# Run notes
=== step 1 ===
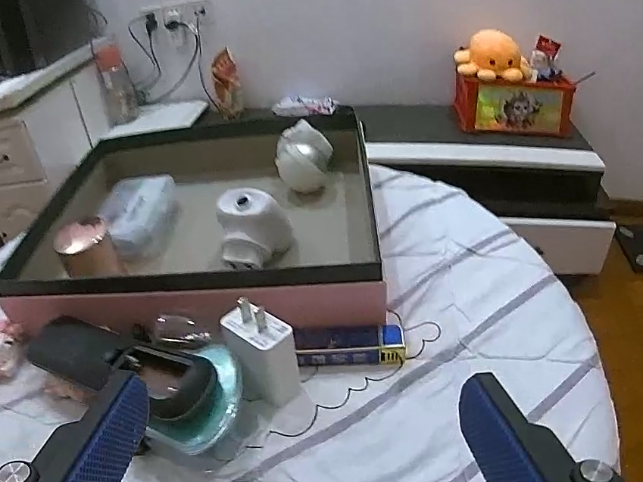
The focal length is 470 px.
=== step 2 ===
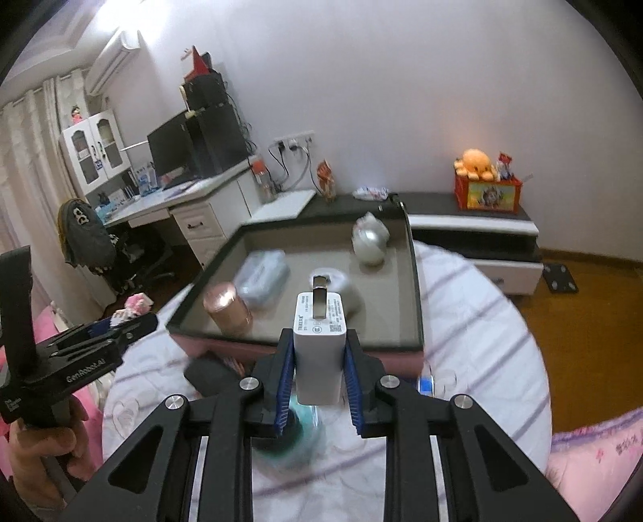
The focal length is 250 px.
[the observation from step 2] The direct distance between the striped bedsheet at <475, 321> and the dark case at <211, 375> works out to 27.7 cm.
